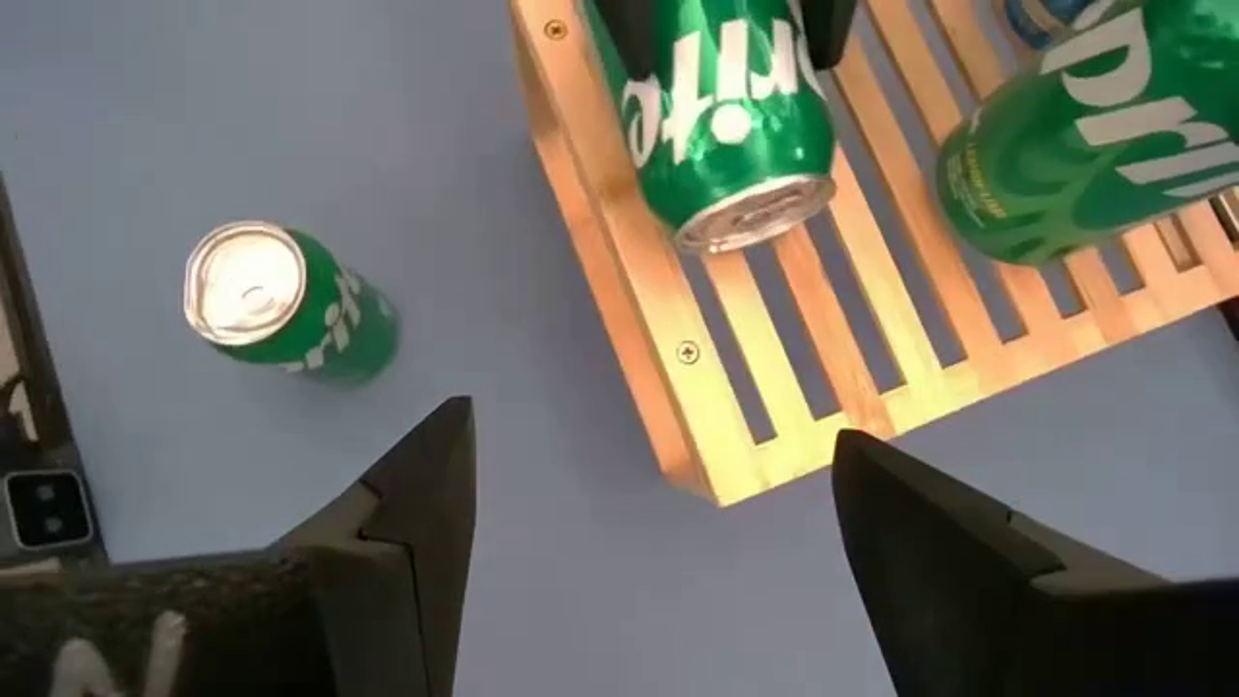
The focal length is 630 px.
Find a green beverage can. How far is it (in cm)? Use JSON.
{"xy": [1094, 146], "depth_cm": 17.0}
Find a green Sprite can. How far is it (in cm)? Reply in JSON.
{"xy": [281, 308], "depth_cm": 26.1}
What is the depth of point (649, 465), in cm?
37.6
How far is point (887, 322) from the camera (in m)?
0.236
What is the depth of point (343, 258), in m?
0.387
